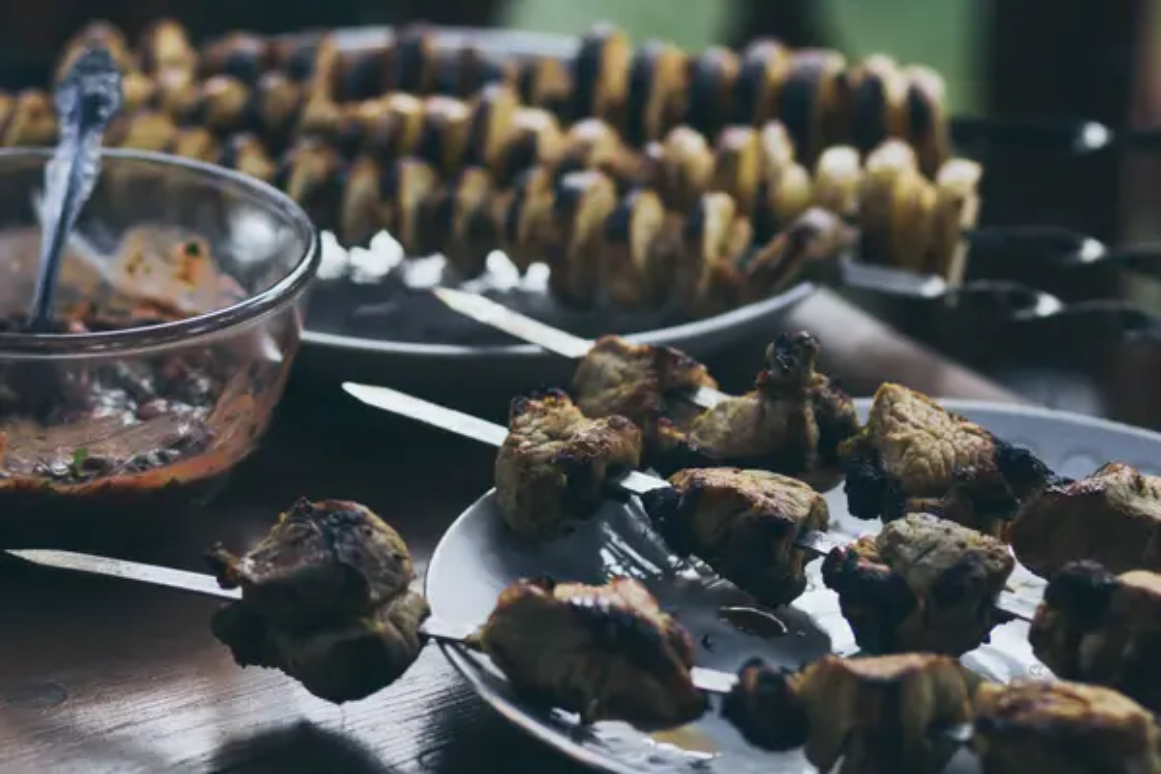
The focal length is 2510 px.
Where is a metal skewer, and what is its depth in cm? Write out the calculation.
Location: (622, 480)
Edges: (343, 387), (1034, 614)
Size in pixels = √((1034 − 343)² + (614 − 387)²) = 727 px
Real size ≈ 20.5 cm
Depth = focal length × real size / size in pixels = 2510 × 20.5 / 727 = 70.8 cm
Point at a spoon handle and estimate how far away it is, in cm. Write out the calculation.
Location: (74, 161)
Edges: (35, 329), (101, 47)
Size in pixels = √((101 − 35)² + (329 − 47)²) = 290 px
Real size ≈ 9.5 cm
Depth = focal length × real size / size in pixels = 2510 × 9.5 / 290 = 82.2 cm
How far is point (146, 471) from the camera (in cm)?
71.7
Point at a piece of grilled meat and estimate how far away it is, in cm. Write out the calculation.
Location: (595, 651)
Edges: (490, 616), (705, 699)
Size in pixels = √((705 − 490)² + (699 − 616)²) = 230 px
Real size ≈ 5.5 cm
Depth = focal length × real size / size in pixels = 2510 × 5.5 / 230 = 60.0 cm
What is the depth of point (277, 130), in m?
0.988
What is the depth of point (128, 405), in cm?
73.2
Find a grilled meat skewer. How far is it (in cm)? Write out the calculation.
Location: (674, 511)
Edges: (349, 389), (1028, 610)
Size in pixels = √((1028 − 349)² + (610 − 389)²) = 714 px
Real size ≈ 18.7 cm
Depth = focal length × real size / size in pixels = 2510 × 18.7 / 714 = 65.7 cm
